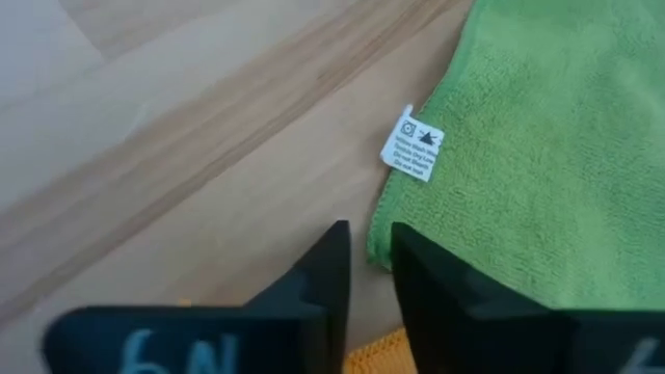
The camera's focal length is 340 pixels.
0.95 cm wide hole, the white tag pass or not
Format: JSON
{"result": false}

So how far away from us is the white tag in this picture in cm? Format: JSON
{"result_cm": 12.5}

